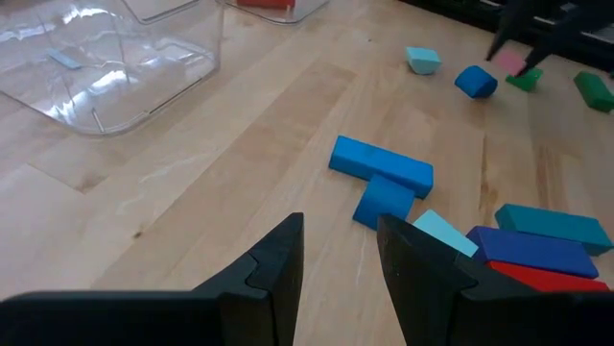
To get the blue cube at pixel 476,82 onto the blue block at pixel 361,160, is the required image direction down or up? Down
In terms of the image's left and right, which way does the blue block at pixel 361,160 go to reach the blue cube at pixel 476,82? Right
The teal block at pixel 432,224 is staying where it is; to get the blue cube at pixel 476,82 there, must it go farther from the camera or closer to it? Closer
Would you say the blue cube at pixel 476,82 is narrower than 10 cm? (yes/no) Yes
